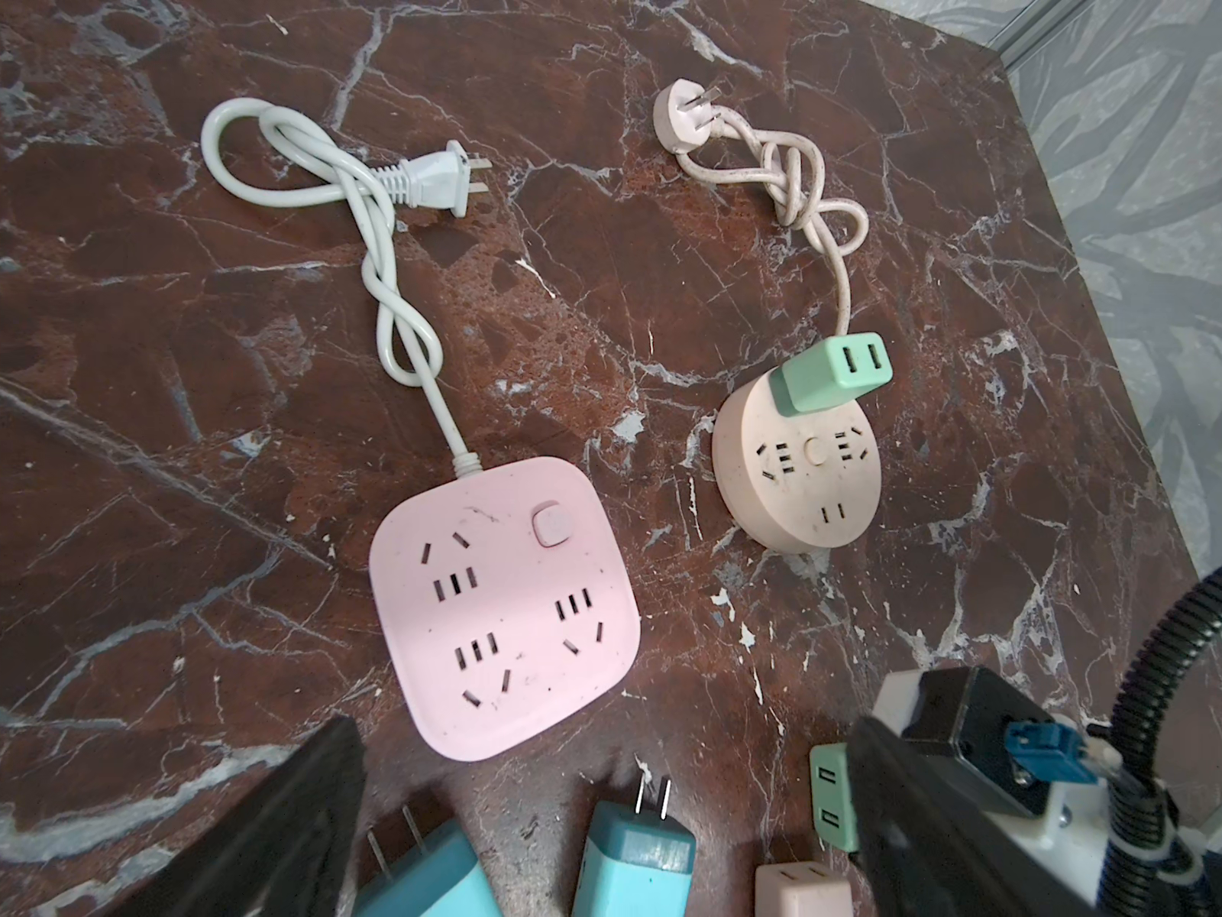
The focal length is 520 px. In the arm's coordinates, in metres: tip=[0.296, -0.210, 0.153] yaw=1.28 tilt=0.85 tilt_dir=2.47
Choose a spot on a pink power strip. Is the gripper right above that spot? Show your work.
Pink power strip: pixel (505, 604)
Spot straight below the gripper: (484, 693)
Offset right in the picture ≈ 0.005 m
Offset up in the picture ≈ 0.031 m
Picture right, in the arm's axes = (cos(yaw), sin(yaw)) = (cos(1.28), sin(1.28)) = (0.287, 0.958)
Picture up, in the arm's axes = (-sin(yaw), cos(yaw)) = (-0.958, 0.287)
Move = offset right × picture right + offset up × picture up = 0.005 × (0.287, 0.958) + 0.031 × (-0.958, 0.287) = (-0.028, 0.014) m
Target = tip + move = (0.296, -0.210) + (-0.028, 0.014) = (0.268, -0.196) m
Distance to move = √((-0.028)² + 0.014²) = 0.031 m
Lined up (within 0.02 m)? 0.031 ≥ 0.02, so no
